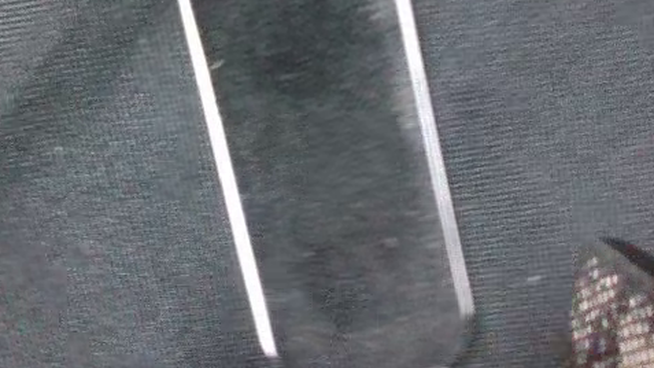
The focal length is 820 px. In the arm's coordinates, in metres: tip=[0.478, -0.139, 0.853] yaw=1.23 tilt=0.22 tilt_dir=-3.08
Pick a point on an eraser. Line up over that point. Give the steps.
Eraser: at (324, 140)
Where the gripper would land: (268, 128)
Error right in the image ≈ 0.016 m
Error up in the image ≈ -0.004 m
Image right, in the arm's axes = (cos(yaw), sin(yaw)) = (cos(1.23), sin(1.23)) = (0.334, 0.942)
Image up, in the arm's axes = (-sin(yaw), cos(yaw)) = (-0.942, 0.334)
Move = error right × image right + error up × image up = 0.016 × (0.334, 0.942) + (-0.004) × (-0.942, 0.334) = (0.009, 0.014) m
Goal = tip + move = (0.478, -0.139) + (0.009, 0.014) = (0.487, -0.125) m
Distance to move = √(0.009² + 0.014²) = 0.017 m
Already lined up (within 0.02 m)? 0.017 < 0.02, so yes
